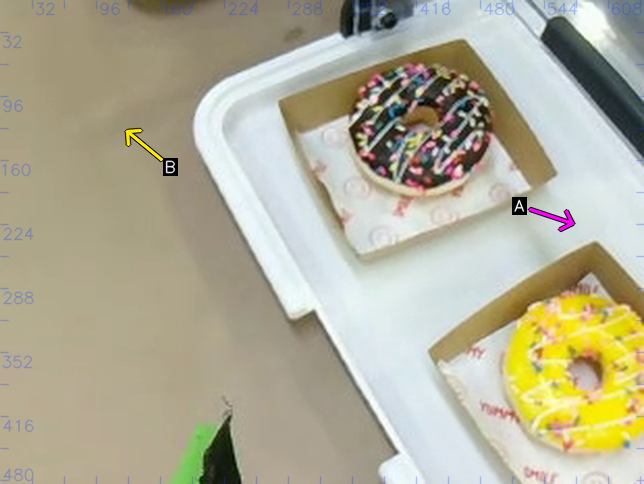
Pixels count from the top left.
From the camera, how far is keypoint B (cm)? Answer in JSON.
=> {"estimate_cm": 53.1}
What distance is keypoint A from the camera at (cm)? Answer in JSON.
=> {"estimate_cm": 47.1}
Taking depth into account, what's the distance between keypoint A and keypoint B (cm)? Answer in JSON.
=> {"estimate_cm": 31.7}
